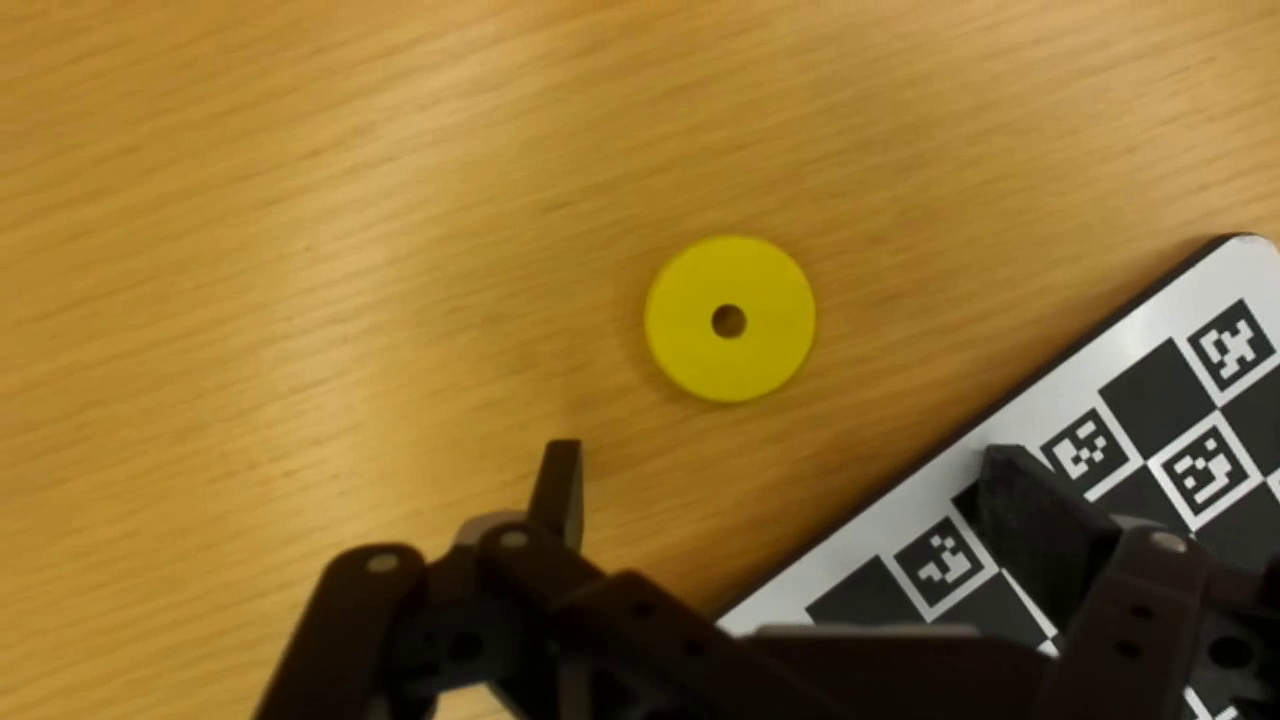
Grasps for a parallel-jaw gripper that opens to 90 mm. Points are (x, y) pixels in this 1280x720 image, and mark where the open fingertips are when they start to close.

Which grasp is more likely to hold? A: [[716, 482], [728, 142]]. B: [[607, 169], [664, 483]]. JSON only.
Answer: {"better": "A", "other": "slips"}

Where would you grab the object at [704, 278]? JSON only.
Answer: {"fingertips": [[671, 432], [786, 199]]}

